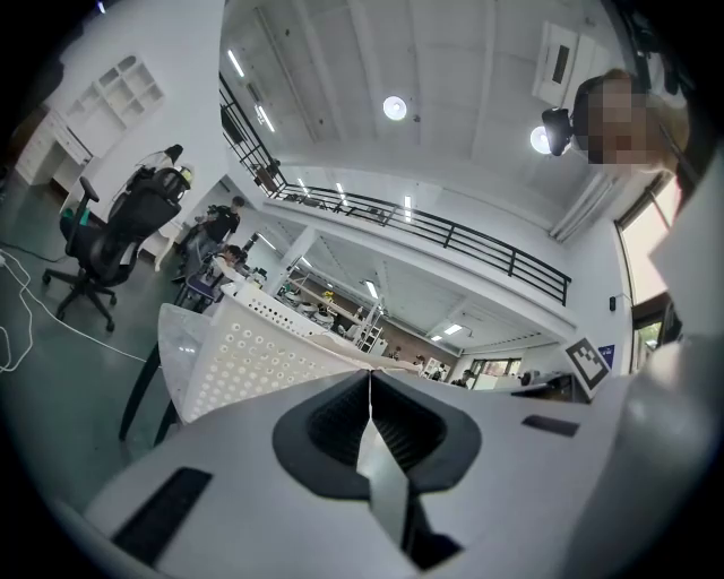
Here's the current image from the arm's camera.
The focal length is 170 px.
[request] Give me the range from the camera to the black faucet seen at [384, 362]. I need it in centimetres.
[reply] not in the image
